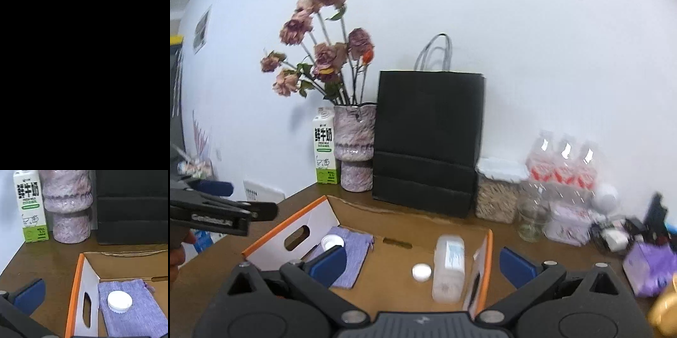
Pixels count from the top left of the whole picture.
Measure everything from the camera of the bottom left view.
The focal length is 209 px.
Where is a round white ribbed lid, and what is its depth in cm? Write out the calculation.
Location: (120, 301)
Opposite edges: (107, 297), (131, 306)
Span in the image = √((131 - 107)² + (306 - 297)²) = 26 px
True span ≈ 4.3 cm
Depth = focal length × true span / span in the image = 209 × 4.3 / 26 = 34.6 cm
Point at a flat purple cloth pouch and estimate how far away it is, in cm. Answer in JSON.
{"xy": [141, 315], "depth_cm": 32.0}
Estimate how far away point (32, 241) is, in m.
0.582
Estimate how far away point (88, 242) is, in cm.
57.0
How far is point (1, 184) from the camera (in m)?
0.618
